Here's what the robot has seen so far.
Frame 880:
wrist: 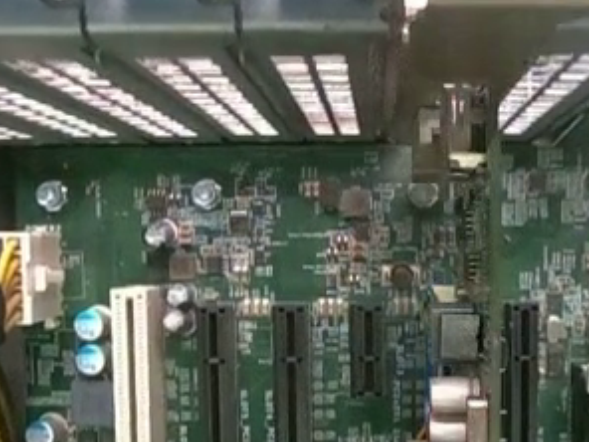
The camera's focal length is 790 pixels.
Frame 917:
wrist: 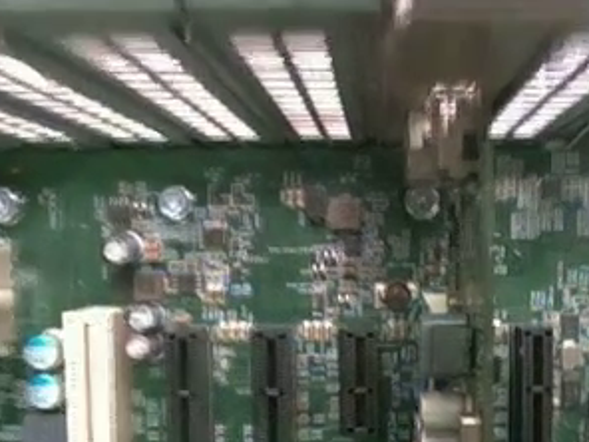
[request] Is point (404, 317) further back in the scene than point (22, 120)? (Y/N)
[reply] Y
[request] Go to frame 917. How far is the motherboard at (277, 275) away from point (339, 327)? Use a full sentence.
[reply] The straight-line distance between the motherboard at (277, 275) and point (339, 327) is 0.019 m.
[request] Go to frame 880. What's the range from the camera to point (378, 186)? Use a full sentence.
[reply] The depth at point (378, 186) is 0.212 m.
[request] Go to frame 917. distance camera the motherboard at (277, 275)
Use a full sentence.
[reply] The distance from the camera to the motherboard at (277, 275) is 0.189 m.
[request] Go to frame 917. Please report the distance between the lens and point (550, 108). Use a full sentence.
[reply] Point (550, 108) has a depth from the camera of 0.140 m.
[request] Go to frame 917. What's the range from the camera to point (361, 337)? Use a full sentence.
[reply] The camera sees point (361, 337) at a depth of 0.181 m.
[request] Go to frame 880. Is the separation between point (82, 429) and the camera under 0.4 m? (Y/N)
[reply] Y
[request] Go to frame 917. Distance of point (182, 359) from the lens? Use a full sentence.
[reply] Point (182, 359) sits 0.186 m from the camera.
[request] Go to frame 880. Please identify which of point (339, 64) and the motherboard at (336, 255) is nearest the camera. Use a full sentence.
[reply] Weighing point (339, 64) against the motherboard at (336, 255) for camera distance, the nearer is point (339, 64).
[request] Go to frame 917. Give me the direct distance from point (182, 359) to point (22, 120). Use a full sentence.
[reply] In the real scene, point (182, 359) and point (22, 120) are separated by 0.063 m, point to point.
